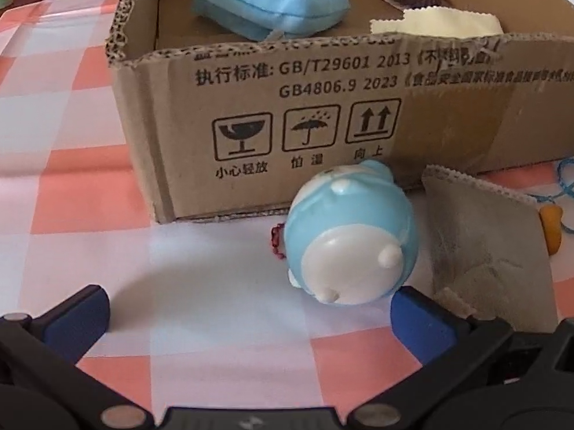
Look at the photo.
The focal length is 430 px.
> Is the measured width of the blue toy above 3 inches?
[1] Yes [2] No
2
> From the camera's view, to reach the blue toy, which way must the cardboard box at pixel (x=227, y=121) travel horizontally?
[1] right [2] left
1
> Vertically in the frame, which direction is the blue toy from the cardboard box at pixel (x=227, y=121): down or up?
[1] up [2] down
2
